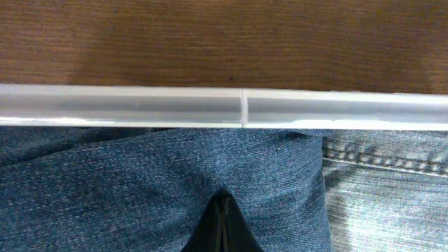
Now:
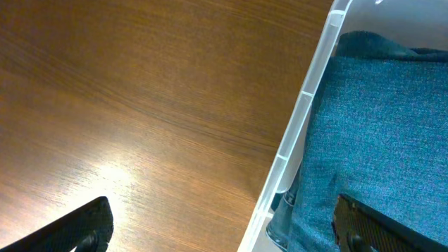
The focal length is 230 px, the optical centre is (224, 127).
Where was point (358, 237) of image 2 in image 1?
on the gripper
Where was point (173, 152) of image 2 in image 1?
out of view
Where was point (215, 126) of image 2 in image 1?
out of view
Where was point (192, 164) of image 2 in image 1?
out of view
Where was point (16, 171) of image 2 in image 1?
out of view
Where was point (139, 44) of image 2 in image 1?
out of view
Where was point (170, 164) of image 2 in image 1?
out of view
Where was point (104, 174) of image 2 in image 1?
out of view
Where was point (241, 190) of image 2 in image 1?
out of view
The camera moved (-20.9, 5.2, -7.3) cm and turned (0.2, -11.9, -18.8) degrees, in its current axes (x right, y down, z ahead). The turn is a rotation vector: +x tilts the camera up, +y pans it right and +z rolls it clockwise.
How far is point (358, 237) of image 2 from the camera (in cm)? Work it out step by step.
In image 1: it moves with the camera, so can't triangulate
Depth ≈ 8.0 cm
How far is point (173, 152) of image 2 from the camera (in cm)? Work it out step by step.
In image 1: out of view, so can't triangulate
Depth ≈ 33.6 cm
